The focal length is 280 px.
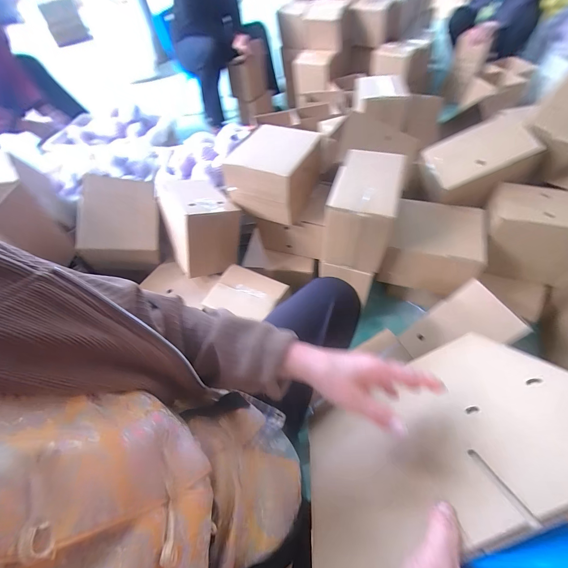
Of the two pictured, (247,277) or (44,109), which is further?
(44,109)

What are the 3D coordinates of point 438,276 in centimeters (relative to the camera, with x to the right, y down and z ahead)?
(44.2, -2.0, 77.9)

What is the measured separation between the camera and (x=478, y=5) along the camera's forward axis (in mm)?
1861

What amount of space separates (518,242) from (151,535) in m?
0.97

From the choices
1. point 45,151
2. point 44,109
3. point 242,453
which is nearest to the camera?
point 242,453

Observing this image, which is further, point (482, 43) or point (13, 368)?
point (482, 43)

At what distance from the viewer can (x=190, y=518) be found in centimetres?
19.8

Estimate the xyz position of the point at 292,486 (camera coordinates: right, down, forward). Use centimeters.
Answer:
(1.2, 26.0, 34.3)

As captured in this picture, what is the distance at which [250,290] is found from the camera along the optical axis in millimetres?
818

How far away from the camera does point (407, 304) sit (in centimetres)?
100.2

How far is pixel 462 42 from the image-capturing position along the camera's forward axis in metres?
1.72

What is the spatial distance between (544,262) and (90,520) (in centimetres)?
107.1

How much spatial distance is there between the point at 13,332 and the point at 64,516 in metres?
0.10

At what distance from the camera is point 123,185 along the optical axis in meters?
0.91

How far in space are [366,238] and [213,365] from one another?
20.95 inches

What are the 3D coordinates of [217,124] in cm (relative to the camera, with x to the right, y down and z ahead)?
(-47.0, -114.1, 210.3)

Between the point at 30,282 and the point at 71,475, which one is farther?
the point at 30,282

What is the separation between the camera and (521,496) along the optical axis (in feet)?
0.72

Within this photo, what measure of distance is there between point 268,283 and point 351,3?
6.079 feet

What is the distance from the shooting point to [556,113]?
765mm

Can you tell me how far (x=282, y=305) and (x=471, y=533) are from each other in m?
0.46

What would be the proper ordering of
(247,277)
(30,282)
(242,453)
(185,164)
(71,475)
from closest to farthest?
(71,475) < (30,282) < (242,453) < (247,277) < (185,164)

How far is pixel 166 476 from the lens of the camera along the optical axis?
0.20 m
